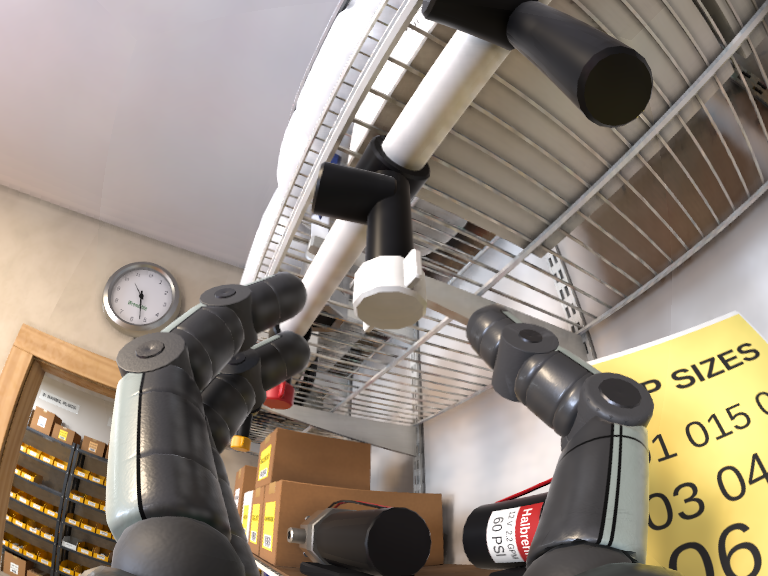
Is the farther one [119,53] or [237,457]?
[237,457]

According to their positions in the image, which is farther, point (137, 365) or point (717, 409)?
point (717, 409)

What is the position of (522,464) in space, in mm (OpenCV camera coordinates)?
(204, 260, 471)

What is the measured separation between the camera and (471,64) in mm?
144

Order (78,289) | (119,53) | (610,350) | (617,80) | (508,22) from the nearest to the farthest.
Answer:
(617,80)
(508,22)
(610,350)
(119,53)
(78,289)

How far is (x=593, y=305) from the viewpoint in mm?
453

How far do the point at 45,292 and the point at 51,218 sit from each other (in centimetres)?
39.6

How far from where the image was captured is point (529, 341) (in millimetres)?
100

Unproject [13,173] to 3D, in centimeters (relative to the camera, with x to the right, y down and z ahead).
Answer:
(-170.4, -52.7, 100.3)

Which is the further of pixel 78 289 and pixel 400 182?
pixel 78 289

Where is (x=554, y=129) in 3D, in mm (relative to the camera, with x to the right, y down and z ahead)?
(125, -116, 231)

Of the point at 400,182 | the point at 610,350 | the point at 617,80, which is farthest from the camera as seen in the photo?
the point at 610,350

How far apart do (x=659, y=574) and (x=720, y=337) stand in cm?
18.2

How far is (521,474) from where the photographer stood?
465 mm

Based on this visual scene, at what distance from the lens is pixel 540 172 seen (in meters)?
0.26

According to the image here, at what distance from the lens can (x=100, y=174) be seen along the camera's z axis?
1094 mm

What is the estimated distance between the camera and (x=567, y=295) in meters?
0.49

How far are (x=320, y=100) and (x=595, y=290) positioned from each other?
1.627 feet

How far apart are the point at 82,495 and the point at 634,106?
4874mm

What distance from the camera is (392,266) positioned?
14.0 cm

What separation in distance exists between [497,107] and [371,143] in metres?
0.10

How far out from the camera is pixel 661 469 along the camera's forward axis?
0.10m

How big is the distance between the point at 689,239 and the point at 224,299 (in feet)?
1.58
